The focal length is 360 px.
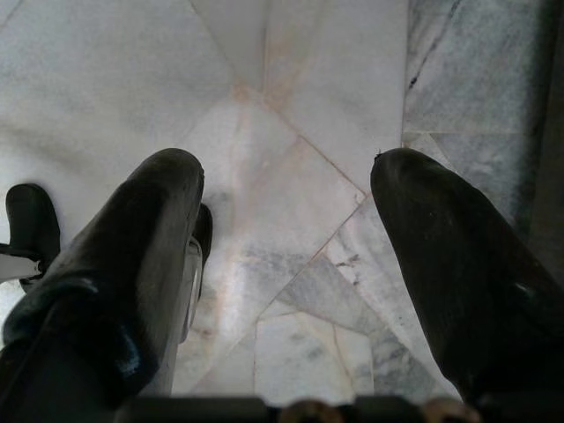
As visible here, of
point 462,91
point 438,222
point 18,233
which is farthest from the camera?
point 462,91

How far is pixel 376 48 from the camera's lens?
62.0cm

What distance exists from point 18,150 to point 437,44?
741 mm

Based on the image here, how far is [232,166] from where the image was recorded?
613 mm

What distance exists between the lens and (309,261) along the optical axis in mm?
655

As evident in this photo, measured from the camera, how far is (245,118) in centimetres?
60.9

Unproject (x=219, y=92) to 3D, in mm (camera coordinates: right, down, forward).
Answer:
(-107, -191, 603)

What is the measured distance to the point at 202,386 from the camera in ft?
2.191

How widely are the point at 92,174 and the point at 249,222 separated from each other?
0.277m

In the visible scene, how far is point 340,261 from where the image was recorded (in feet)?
2.162

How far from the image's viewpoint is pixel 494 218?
6.4 cm

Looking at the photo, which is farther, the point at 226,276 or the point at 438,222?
the point at 226,276

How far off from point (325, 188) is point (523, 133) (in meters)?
0.385

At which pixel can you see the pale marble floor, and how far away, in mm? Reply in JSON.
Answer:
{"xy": [291, 106], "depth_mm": 614}

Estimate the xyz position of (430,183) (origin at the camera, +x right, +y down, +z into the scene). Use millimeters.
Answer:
(31, -4, 74)

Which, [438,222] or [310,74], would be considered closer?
[438,222]

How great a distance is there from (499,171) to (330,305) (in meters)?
0.404

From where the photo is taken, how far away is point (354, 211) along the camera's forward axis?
2.131 feet
